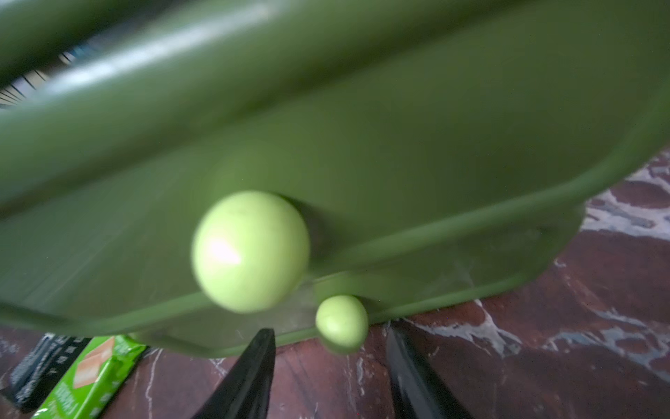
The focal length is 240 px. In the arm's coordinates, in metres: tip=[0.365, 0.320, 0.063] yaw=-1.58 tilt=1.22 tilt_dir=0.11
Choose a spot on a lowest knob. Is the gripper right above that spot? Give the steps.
Lowest knob: at (342, 318)
Going straight down, the gripper lands at: (330, 340)
Offset right in the image: about 0.007 m
Offset up in the image: about 0.005 m
Image right, in the arm's axes = (cos(yaw), sin(yaw)) = (cos(-1.58), sin(-1.58)) = (-0.009, -1.000)
Image up, in the arm's axes = (-sin(yaw), cos(yaw)) = (1.000, -0.009)
Move = offset right * image right + offset up * image up = 0.007 * (-0.009, -1.000) + 0.005 * (1.000, -0.009) = (0.005, -0.007) m
New position = tip + move = (0.365, 0.320) + (0.005, -0.007) = (0.370, 0.313) m
Distance to move = sqrt(0.005^2 + (-0.007)^2) = 0.009 m
Lined up (within 0.02 m)? 0.009 < 0.02, so yes
